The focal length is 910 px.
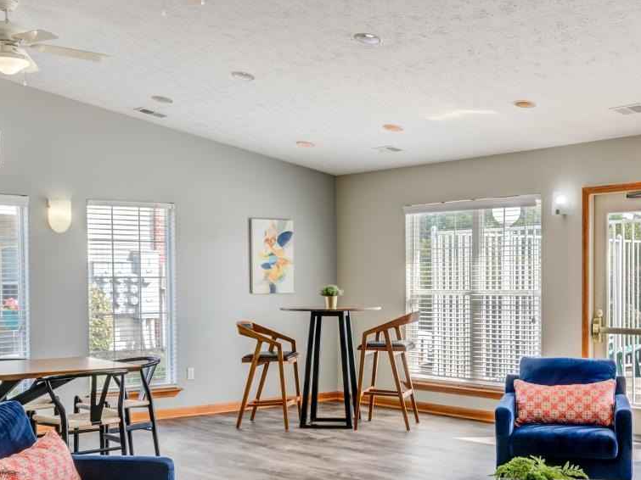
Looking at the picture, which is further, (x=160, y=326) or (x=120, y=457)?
(x=160, y=326)

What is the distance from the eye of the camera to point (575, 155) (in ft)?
24.7

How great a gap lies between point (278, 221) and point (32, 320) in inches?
105

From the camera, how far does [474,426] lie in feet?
25.8

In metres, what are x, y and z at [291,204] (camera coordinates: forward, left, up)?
(9.58, 0.29, 0.36)

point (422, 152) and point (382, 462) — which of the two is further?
point (422, 152)

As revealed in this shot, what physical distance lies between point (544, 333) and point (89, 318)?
404 centimetres

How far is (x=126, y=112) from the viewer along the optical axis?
8.43m

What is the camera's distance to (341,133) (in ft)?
26.6

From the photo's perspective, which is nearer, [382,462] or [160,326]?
[382,462]

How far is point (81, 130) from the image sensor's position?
8.27 metres

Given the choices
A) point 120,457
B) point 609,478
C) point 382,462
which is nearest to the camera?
point 120,457

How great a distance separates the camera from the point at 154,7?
5.61m

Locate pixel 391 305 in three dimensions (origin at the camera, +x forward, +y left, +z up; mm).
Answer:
(9274, -739, -679)

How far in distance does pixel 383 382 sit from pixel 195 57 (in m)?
4.24

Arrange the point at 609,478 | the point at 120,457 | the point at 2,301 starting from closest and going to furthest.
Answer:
1. the point at 120,457
2. the point at 609,478
3. the point at 2,301

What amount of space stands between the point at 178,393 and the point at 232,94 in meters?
3.02

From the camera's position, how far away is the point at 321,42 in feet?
19.0

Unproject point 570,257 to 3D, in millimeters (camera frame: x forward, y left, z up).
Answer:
(7541, -2113, -147)

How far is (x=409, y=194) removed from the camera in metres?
9.09

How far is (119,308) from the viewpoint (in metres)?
8.47

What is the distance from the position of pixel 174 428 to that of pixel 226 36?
3661 mm

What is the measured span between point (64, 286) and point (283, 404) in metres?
2.19
